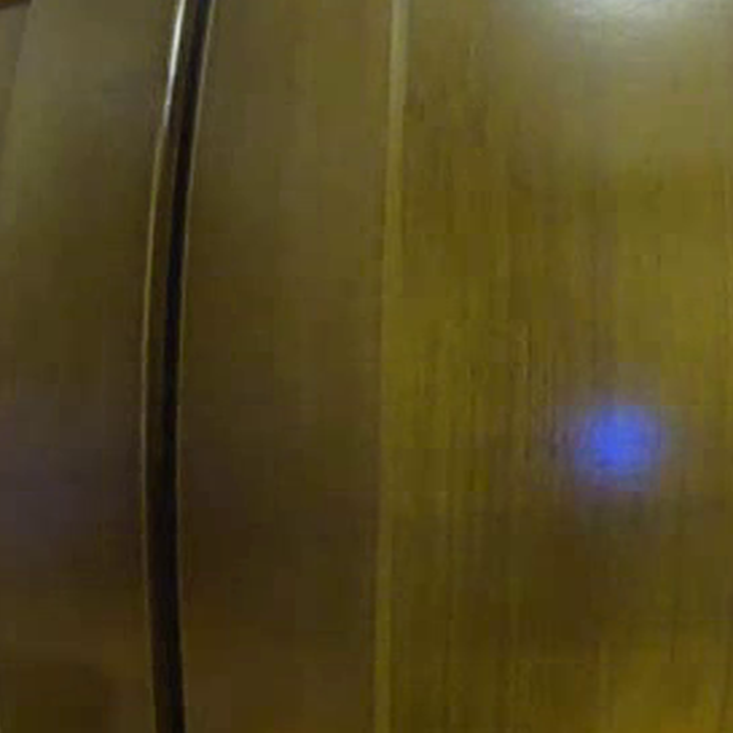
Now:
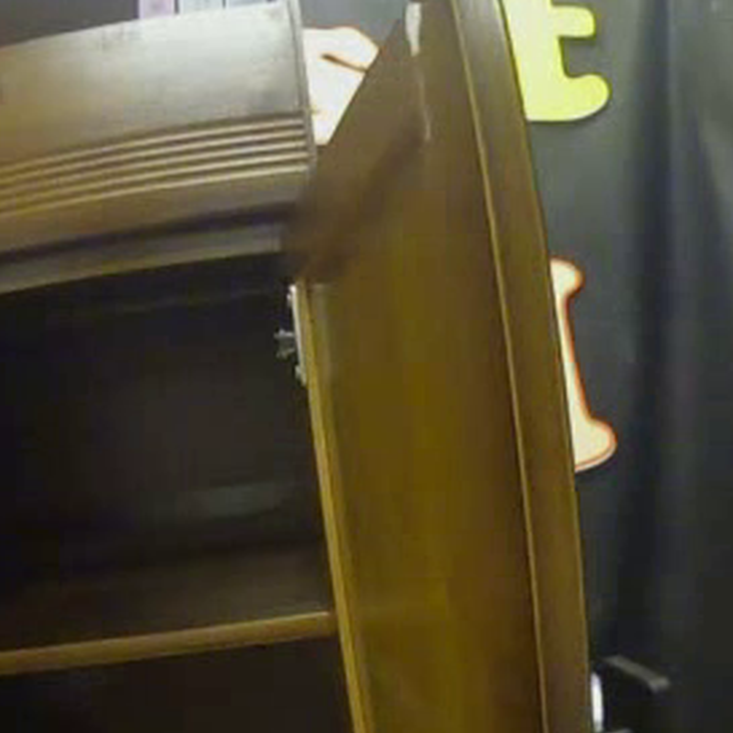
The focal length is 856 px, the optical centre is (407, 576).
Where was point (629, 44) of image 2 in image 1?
out of view
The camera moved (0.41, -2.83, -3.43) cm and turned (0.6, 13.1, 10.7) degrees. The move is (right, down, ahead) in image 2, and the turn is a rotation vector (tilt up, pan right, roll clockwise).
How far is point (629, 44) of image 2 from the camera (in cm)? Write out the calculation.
In image 1: out of view, so can't triangulate
Depth by eye ≈ 91.8 cm
